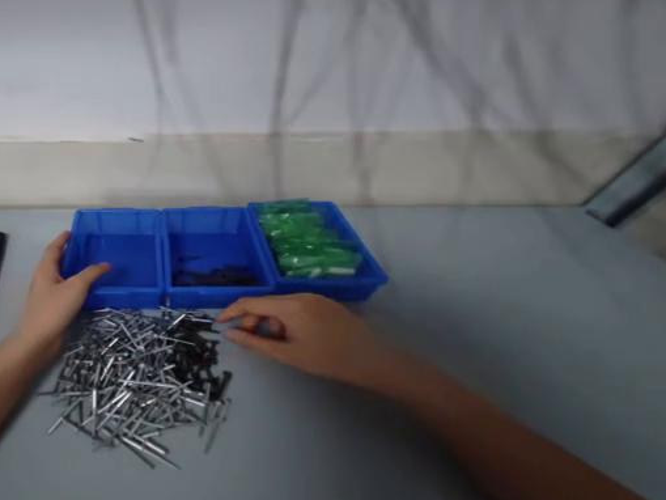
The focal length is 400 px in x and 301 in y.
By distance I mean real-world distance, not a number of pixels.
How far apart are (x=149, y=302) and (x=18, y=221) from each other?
0.833ft

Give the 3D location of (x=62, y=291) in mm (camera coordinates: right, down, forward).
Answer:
(-200, 53, 284)

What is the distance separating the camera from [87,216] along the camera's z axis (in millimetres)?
395

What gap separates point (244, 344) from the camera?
0.342 m

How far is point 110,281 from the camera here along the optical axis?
1.227 ft

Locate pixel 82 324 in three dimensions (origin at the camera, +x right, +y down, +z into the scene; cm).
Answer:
(-20.9, 9.8, 33.2)

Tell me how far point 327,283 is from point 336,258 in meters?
0.030

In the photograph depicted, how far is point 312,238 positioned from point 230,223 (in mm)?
95

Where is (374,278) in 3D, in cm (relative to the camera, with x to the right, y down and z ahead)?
(3.2, 3.2, 42.9)

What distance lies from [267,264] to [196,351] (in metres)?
0.119

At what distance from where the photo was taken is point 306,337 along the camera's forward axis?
1.135ft

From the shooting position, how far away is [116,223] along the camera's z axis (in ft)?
1.351

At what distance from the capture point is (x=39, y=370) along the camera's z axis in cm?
27.2

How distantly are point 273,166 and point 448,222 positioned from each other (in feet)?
0.773

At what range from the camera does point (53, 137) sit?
36.9cm

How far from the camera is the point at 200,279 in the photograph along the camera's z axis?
411mm

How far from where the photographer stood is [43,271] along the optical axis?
11.72 inches
